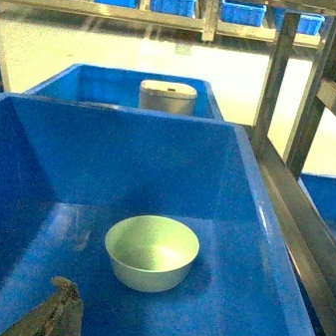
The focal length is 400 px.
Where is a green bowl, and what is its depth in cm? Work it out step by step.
Location: (151, 251)
Endpoints: (108, 254), (198, 254)
Size in the image = 198 - 108 = 90 px
Real size ≈ 11.5 cm
Distance = focal length × real size / size in the image = 400 × 11.5 / 90 = 51.1 cm
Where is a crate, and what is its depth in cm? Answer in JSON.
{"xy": [284, 292], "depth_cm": 28.7}
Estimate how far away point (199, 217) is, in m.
0.67
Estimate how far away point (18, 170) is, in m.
0.61
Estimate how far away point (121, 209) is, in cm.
66.2
